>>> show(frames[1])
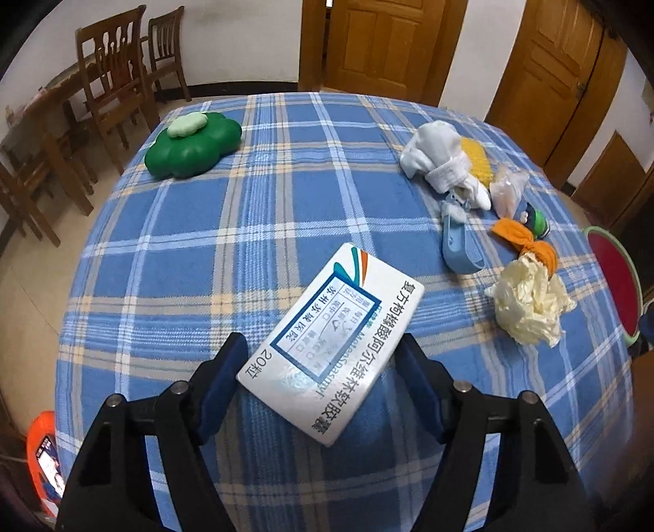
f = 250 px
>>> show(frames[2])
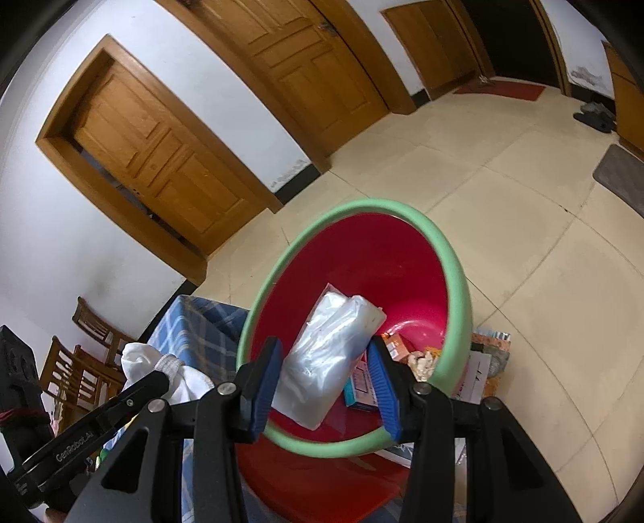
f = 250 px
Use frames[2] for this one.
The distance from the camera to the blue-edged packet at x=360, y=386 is 34.0 cm.
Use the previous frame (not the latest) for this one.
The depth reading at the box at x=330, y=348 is 10.3 cm.
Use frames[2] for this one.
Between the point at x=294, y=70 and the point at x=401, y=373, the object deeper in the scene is the point at x=294, y=70.
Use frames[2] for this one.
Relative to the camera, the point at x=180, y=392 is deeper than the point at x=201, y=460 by 9.0 cm.
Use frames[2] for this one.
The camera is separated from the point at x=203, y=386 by 14.3 cm.
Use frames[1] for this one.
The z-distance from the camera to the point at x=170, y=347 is 11.5 cm.
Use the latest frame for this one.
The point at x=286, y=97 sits 142.5 cm from the camera.
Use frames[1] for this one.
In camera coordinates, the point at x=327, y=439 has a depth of 8.3 cm.
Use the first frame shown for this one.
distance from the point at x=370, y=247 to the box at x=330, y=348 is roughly 7.6 cm
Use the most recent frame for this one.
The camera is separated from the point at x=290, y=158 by 154.2 cm.
